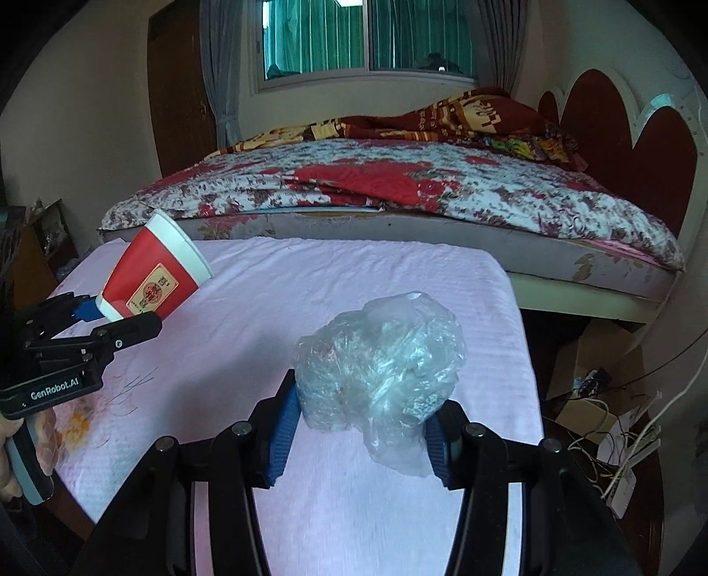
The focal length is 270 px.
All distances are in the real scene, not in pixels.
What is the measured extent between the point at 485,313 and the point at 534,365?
0.621 meters

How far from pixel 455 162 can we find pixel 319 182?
41.3 cm

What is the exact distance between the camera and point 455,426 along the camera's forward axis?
76mm

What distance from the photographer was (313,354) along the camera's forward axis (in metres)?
0.105

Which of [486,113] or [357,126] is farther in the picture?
[357,126]

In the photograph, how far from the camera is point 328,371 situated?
0.322ft

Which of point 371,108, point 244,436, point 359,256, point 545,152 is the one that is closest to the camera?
point 244,436

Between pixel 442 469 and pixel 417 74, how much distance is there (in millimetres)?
2028

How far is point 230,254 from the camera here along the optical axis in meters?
0.456

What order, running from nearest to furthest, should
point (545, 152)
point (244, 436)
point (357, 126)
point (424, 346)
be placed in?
point (244, 436), point (424, 346), point (545, 152), point (357, 126)

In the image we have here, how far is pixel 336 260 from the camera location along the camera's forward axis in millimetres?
418

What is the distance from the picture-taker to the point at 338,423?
10.0 centimetres

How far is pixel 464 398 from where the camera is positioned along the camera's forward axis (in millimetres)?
227

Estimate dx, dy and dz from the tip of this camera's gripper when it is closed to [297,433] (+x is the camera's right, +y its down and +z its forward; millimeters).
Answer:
(-52, 74, 84)

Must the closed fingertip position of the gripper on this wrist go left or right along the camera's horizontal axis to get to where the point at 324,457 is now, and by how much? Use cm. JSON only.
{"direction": "left", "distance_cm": 2.7}

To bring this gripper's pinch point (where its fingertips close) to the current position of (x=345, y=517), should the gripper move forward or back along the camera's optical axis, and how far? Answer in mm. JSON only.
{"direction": "forward", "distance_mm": 27}

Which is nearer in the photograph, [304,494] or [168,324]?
[304,494]

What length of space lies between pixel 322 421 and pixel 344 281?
0.284m

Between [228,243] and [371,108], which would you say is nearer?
[228,243]

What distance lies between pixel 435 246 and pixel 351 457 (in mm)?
351

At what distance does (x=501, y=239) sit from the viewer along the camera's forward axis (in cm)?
45.4

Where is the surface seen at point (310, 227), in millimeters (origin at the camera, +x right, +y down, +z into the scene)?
(-89, -153, 516)

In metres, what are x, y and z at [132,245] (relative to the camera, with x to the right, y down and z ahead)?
(-0.152, -0.041, 0.136)

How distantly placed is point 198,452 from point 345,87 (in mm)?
2004

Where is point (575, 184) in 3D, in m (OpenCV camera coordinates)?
(0.736, -0.407, 0.623)

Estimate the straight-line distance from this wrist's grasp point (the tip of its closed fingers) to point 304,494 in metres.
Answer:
0.125

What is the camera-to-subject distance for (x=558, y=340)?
0.787 m
